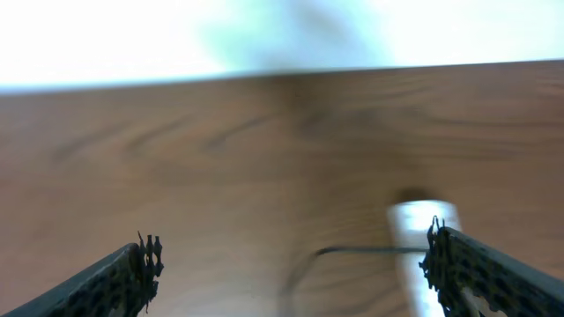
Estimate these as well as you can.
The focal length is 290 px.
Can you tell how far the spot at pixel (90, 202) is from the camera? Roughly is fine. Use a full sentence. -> The scene depth at the spot at pixel (90, 202) is 36 cm.
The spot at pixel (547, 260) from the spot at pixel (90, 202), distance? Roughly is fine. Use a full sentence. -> Measured in 3D, the distance from the spot at pixel (547, 260) to the spot at pixel (90, 202) is 61 cm.
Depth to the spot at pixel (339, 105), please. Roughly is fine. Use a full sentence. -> The distance from the camera to the spot at pixel (339, 105) is 42 cm.
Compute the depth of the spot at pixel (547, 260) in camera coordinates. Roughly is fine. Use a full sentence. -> The z-distance from the camera to the spot at pixel (547, 260) is 39 cm.
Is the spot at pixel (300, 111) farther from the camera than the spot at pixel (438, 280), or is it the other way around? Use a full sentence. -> Between the spot at pixel (300, 111) and the spot at pixel (438, 280), the more distant from the lens is the spot at pixel (300, 111).
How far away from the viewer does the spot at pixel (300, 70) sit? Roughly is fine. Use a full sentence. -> The range from the camera to the spot at pixel (300, 70) is 43 cm.
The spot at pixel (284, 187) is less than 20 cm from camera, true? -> No.
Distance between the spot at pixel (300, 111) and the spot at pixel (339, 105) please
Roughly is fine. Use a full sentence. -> The spot at pixel (339, 105) lies at a distance from the spot at pixel (300, 111) of about 6 cm.
